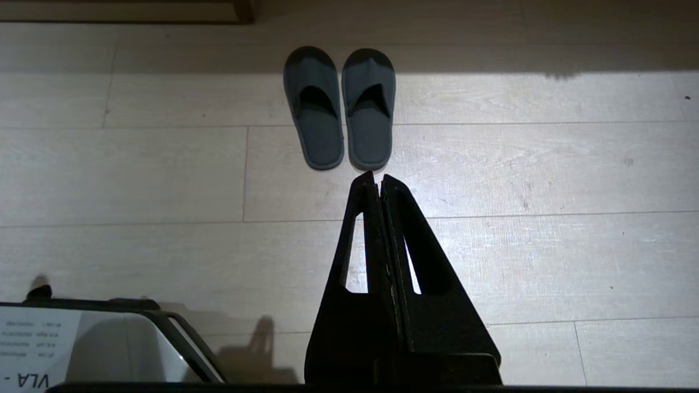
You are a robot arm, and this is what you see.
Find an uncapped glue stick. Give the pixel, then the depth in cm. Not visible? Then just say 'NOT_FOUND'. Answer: NOT_FOUND
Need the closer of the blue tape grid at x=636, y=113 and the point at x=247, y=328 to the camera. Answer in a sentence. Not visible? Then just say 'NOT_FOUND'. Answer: NOT_FOUND
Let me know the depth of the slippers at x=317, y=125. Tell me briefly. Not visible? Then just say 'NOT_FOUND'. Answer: Estimated at 69.6 cm.
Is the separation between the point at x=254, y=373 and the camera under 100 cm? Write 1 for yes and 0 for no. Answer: 1
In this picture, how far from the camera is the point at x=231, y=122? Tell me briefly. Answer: About 70.6 cm from the camera.
